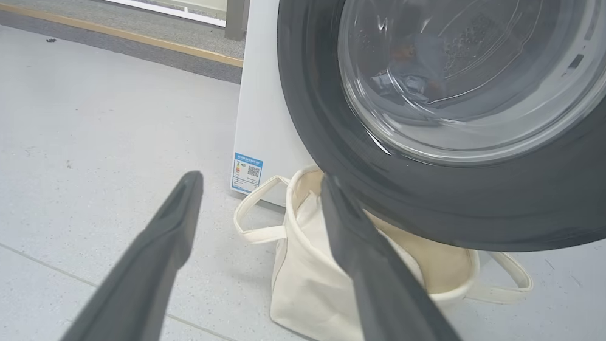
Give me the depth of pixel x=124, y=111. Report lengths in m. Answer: 0.98
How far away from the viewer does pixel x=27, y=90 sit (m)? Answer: 0.97
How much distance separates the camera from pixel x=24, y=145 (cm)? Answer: 76
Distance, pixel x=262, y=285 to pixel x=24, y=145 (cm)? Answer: 80
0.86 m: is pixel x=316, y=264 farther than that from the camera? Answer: No
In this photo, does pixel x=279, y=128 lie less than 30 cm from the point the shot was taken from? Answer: No
